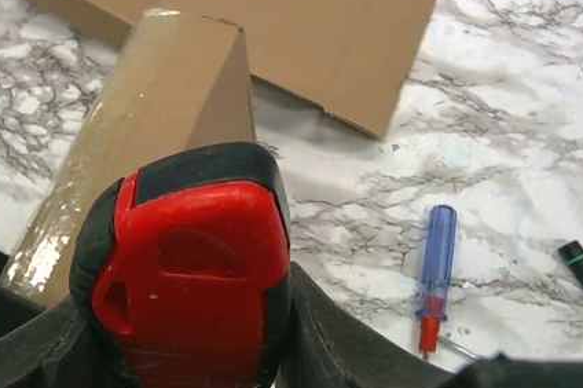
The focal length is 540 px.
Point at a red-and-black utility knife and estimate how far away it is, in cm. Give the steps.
Pixel: (183, 295)
Edge pixels: (85, 316), (289, 316)
Size in the image = 289 - 85 = 204 px
Actual size ≈ 3.8 cm
Depth = focal length · actual size / size in the image = 540 · 3.8 / 204 = 10.1 cm
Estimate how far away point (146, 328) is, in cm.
9.9
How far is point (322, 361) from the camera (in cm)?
8.4
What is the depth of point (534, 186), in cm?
46.2
